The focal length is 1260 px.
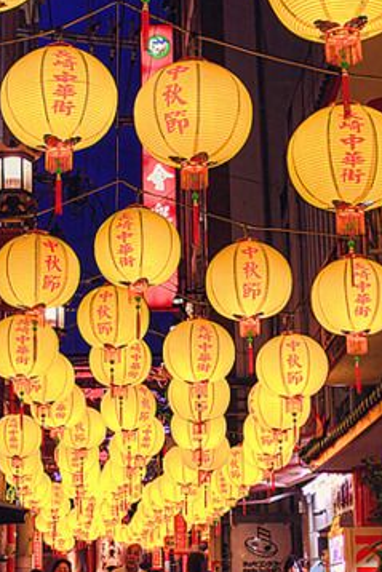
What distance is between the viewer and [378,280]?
1264 centimetres

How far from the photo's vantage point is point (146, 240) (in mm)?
12880

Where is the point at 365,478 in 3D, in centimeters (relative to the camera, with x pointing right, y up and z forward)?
(124, -137, 918)

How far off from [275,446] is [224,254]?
7.13 metres

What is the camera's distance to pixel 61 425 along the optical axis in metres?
20.9

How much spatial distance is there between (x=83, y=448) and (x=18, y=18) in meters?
23.3

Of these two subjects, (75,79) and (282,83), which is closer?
(75,79)

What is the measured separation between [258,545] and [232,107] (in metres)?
24.8

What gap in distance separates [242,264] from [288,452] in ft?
27.9

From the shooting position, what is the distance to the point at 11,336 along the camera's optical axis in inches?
622

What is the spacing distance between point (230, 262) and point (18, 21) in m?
32.5

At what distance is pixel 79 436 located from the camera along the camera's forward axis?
78.9ft

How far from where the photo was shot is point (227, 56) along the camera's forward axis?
35127 millimetres

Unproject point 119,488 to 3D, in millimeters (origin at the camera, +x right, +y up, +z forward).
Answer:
(-1708, -4770, 30004)

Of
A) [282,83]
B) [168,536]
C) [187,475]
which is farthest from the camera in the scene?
[168,536]

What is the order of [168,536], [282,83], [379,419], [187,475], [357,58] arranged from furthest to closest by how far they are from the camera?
[168,536], [282,83], [187,475], [379,419], [357,58]

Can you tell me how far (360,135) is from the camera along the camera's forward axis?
34.1ft

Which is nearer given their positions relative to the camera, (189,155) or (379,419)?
(189,155)

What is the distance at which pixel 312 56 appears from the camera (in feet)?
84.3

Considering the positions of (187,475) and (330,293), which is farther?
(187,475)

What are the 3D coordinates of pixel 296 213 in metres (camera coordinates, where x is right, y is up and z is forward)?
(2.39, 1.65, 28.59)

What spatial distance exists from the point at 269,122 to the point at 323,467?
12923 millimetres

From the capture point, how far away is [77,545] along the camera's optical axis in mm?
67992
